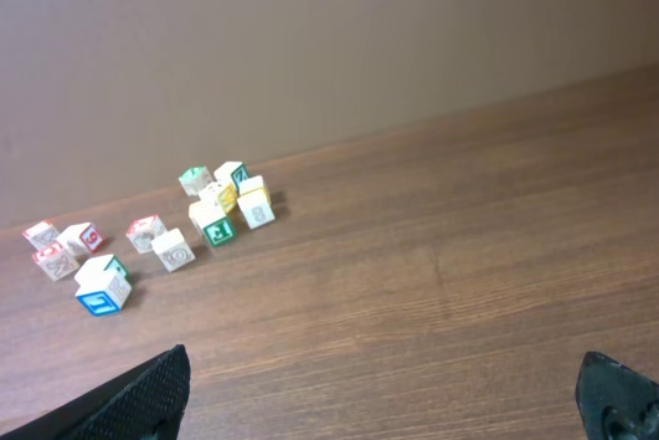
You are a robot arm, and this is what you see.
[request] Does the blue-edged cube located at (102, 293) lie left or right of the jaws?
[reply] left
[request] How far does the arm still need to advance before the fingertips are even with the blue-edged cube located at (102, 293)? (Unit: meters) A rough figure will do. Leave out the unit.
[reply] 0.25
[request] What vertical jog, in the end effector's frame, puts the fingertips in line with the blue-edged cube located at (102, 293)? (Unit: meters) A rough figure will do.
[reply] down by 0.15
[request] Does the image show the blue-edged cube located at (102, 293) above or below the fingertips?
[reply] above
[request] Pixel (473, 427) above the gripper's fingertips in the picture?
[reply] no
